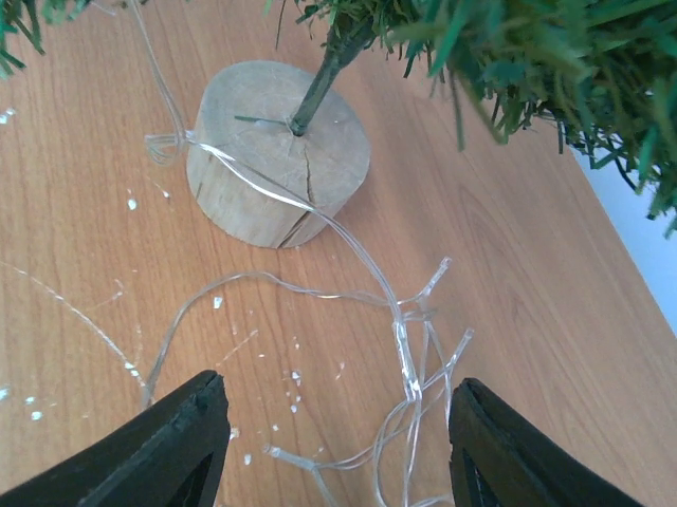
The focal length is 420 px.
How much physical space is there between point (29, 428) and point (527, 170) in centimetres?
41.3

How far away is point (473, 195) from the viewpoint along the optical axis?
344 mm

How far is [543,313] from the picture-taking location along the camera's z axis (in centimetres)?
32.2

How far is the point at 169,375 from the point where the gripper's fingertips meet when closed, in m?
0.125

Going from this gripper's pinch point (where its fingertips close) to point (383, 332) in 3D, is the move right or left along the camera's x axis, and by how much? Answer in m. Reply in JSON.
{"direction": "right", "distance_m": 0.026}

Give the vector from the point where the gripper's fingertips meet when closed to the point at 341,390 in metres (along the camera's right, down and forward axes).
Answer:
(0.000, 0.042, 0.127)

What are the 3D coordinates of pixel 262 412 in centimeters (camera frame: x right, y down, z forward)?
(-3.7, 7.8, 20.1)

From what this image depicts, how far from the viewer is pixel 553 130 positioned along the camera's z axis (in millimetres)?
457

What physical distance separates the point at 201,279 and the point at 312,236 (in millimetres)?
68

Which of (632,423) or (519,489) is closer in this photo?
(519,489)

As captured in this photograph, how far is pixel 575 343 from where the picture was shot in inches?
12.76

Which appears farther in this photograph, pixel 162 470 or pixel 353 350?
pixel 353 350

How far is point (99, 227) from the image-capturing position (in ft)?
0.665

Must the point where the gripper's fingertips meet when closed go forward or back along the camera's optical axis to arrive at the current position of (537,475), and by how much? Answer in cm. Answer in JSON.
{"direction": "back", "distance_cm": 3.9}

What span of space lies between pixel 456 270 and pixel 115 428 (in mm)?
228

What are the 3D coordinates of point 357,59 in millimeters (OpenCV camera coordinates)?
(16, -164, 352)

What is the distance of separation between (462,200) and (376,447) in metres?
0.205

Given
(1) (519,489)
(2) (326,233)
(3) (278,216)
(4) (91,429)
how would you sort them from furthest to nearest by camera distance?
(2) (326,233)
(3) (278,216)
(4) (91,429)
(1) (519,489)

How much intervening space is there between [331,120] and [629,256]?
14.25 inches

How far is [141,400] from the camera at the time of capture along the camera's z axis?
18.0 cm

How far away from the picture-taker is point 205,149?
0.199 m

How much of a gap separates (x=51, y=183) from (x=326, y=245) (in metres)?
0.148

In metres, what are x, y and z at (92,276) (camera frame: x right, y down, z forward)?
(-0.115, 0.012, 0.192)

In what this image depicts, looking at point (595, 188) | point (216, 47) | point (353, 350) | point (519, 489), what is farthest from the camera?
point (595, 188)

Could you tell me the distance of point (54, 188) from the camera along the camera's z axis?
7.90 inches

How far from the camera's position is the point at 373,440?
21.9 cm

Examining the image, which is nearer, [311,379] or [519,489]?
[519,489]
